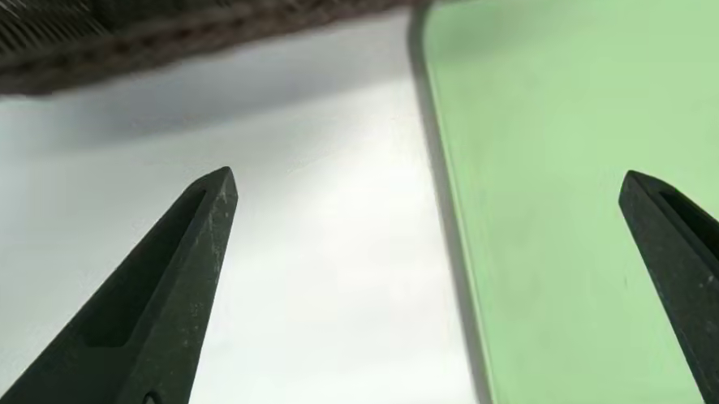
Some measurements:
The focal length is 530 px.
Q1. I need to know if pixel (246, 318) is closer than 600 millimeters to the camera.
A1. yes

Q2. What is the distance between the camera and pixel (9, 117), in millimeters? No need to be exact.
A2. 312 millimeters

Q3. Compute the depth of pixel (583, 174) in camera coordinates. Give it in millimeters. No need to be exact.
A3. 288 millimeters

Q4. Distance of pixel (143, 222) from the lens, in millimeters? No need to be exact.
A4. 308 millimeters

Q5. How far away from the viewer does pixel (674, 394) sit, in millimeters? No need to be exact.
A5. 288 millimeters

Q6. How far into the scene is pixel (531, 57), counting from the camera, in millimeters? No need to be exact.
A6. 288 millimeters

